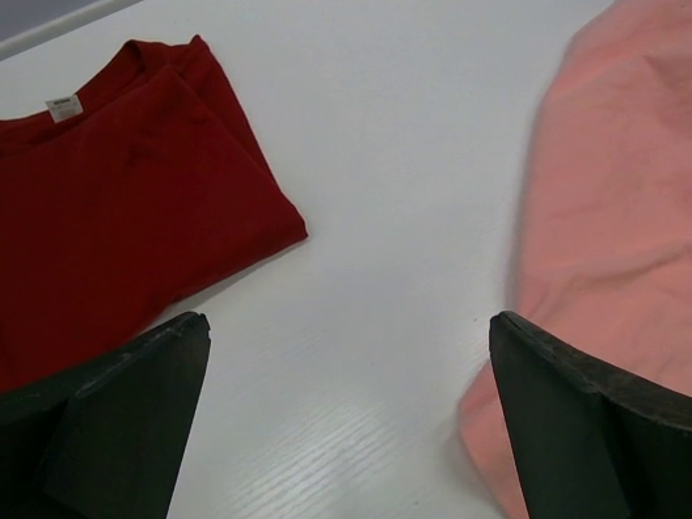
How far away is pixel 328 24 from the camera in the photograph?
0.500 metres

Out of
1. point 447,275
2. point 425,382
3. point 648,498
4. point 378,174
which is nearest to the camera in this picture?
point 648,498

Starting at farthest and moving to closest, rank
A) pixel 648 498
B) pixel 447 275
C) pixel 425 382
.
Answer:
pixel 447 275
pixel 425 382
pixel 648 498

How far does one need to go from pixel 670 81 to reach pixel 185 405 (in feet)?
1.498

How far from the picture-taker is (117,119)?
41.5cm

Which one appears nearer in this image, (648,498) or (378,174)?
(648,498)

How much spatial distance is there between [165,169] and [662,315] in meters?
0.378

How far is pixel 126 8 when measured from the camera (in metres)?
0.536

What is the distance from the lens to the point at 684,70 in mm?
416

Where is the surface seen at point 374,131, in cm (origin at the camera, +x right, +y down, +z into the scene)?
(2.4, -10.9, 43.7)

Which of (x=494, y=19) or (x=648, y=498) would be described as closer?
(x=648, y=498)

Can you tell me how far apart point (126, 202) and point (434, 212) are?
0.778ft

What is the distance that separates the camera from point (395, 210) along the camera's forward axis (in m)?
0.401

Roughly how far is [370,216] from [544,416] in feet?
0.998

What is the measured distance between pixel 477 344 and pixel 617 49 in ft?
0.955

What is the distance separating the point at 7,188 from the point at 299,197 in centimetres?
22.7

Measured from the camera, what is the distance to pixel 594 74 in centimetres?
42.3

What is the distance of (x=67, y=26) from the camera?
542 millimetres

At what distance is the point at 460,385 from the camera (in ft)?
1.108

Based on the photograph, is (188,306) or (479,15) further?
(479,15)

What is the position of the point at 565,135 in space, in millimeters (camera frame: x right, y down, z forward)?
(177, -100, 406)

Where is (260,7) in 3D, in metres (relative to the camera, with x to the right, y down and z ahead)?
(-0.086, -0.253, 0.518)

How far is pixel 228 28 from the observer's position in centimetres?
50.8
